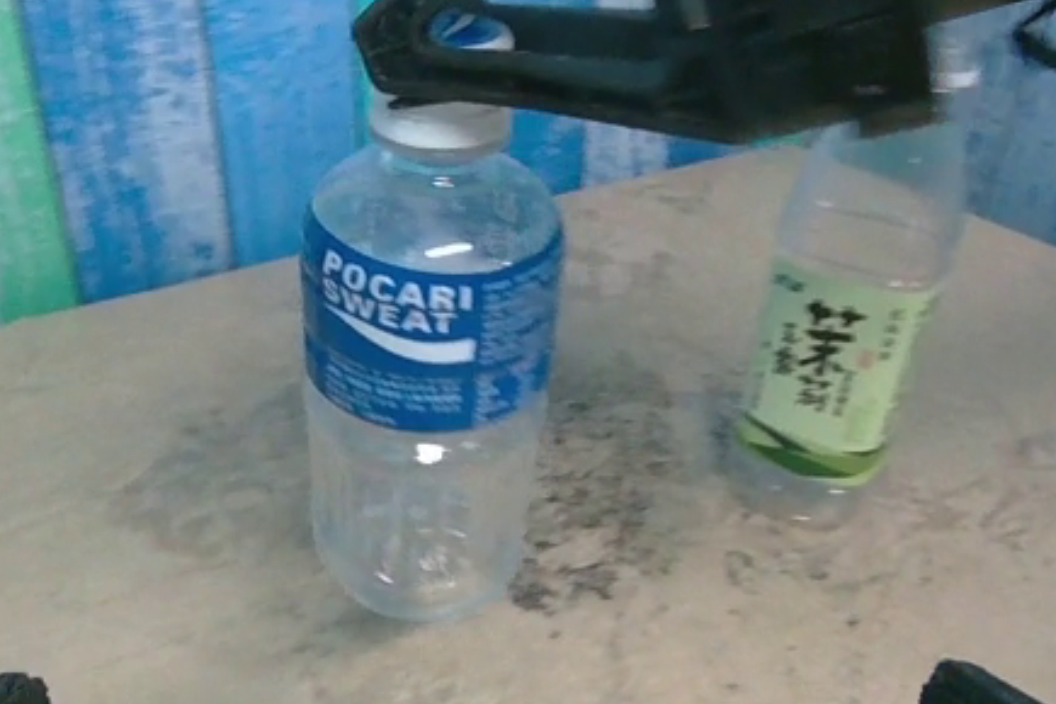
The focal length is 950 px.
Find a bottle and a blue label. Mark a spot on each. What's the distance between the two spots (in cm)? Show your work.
Bottle: pixel (430, 268), depth ≈ 20.7 cm
Blue label: pixel (409, 348), depth ≈ 21.7 cm
Gap in the image plane ≈ 1.8 cm
Depth gap = 21.7 − 20.7 = 1.0 cm
Distance = √(gap in the image plane² + depth gap²) = √(1.8² + 1.0²) = 2.1 cm
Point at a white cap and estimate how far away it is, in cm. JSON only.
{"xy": [447, 129], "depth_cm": 20.3}
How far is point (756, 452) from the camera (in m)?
0.399
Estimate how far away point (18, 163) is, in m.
0.507
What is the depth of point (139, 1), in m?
0.506
